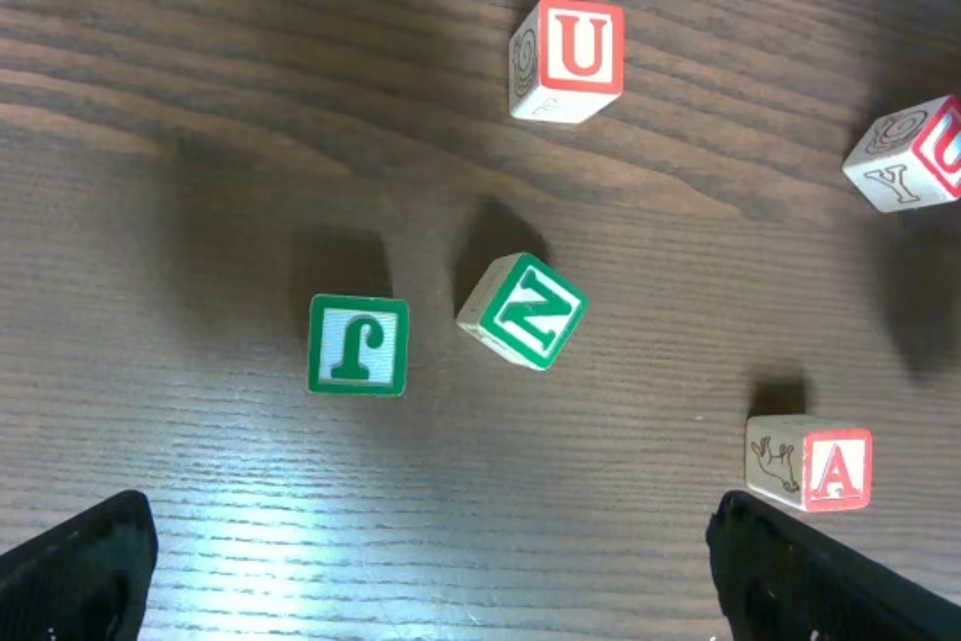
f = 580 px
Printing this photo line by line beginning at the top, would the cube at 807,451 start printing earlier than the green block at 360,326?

no

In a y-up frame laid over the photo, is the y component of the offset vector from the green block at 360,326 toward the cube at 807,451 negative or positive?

negative

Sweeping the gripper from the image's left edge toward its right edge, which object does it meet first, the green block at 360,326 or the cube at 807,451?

the green block

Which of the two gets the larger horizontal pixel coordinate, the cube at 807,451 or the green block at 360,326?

the cube

